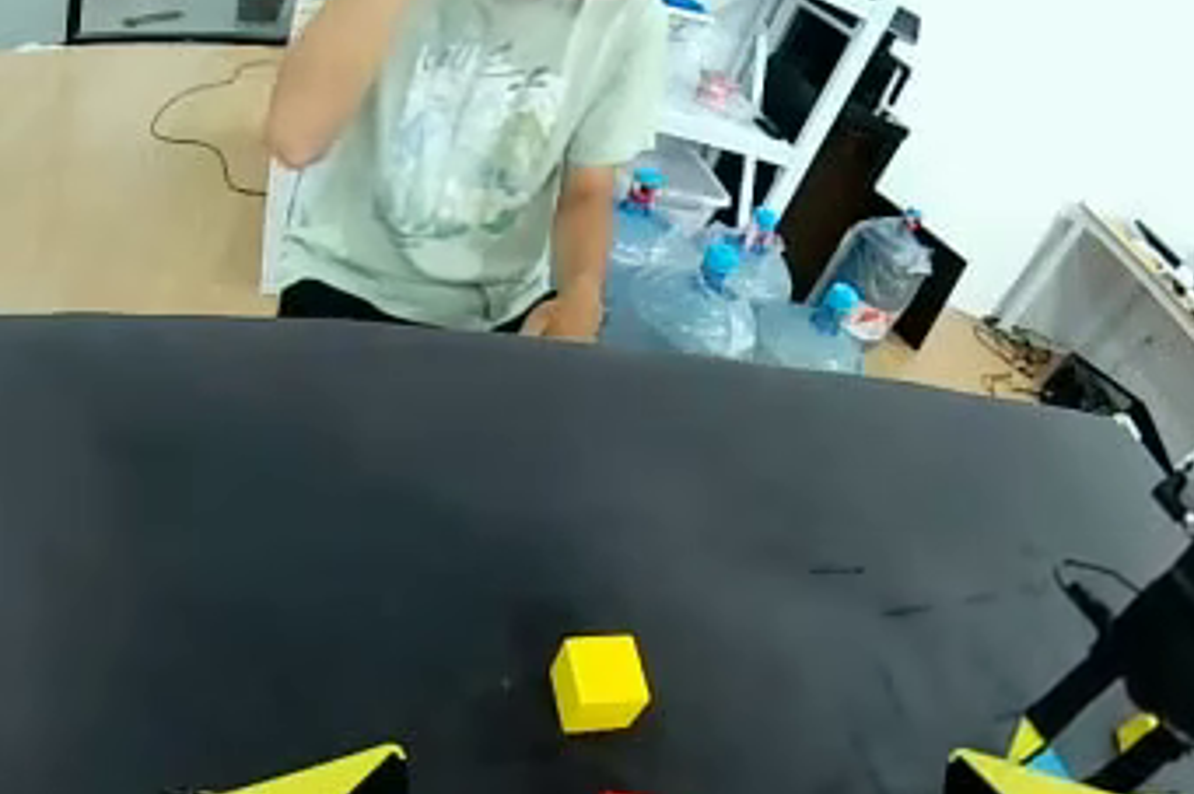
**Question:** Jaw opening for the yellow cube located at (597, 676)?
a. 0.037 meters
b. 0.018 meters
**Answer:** a.

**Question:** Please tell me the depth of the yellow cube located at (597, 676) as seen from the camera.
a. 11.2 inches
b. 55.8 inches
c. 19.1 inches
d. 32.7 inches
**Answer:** a.

